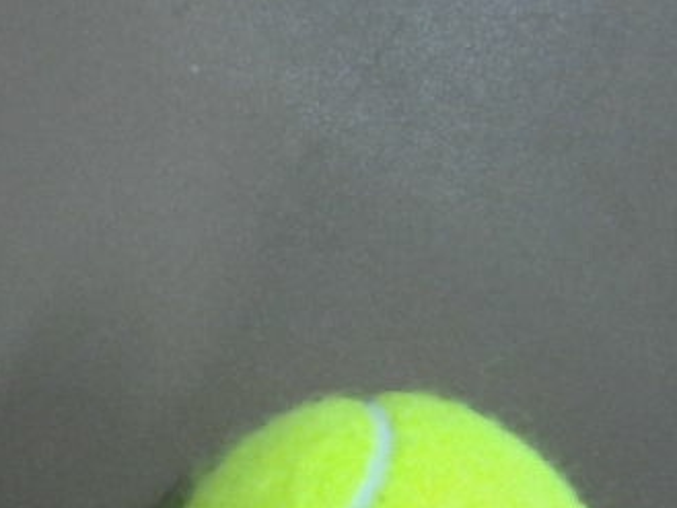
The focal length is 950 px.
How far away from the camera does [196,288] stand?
17.4 cm

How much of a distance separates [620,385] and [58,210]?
0.111 m

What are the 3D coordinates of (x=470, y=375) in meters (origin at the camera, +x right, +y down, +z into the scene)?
(0.025, 0.023, 0.181)

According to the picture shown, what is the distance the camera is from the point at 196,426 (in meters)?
0.172

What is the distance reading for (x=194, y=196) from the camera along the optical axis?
175mm

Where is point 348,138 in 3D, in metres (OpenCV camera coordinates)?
(0.002, -0.022, 0.180)

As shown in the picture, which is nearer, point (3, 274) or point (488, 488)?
point (488, 488)

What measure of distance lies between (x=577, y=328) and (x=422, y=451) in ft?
0.223

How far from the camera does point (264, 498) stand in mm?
126

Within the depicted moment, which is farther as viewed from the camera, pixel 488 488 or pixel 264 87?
pixel 264 87

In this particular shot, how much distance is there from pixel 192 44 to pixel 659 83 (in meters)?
0.091

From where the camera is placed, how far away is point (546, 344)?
184mm

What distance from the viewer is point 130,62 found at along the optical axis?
175 millimetres

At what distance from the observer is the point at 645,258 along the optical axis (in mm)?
189

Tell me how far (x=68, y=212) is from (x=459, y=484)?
0.289 feet

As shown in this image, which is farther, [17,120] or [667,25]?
[667,25]

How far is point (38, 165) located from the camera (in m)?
0.171

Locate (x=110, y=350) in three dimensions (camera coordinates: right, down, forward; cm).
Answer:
(-4.1, 1.8, 17.0)

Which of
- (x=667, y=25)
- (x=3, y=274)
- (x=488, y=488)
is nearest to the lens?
(x=488, y=488)

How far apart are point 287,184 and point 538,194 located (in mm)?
49

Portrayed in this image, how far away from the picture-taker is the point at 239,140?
17.7 centimetres

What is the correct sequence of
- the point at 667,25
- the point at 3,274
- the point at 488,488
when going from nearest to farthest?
1. the point at 488,488
2. the point at 3,274
3. the point at 667,25

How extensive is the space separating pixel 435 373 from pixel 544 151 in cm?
4.8
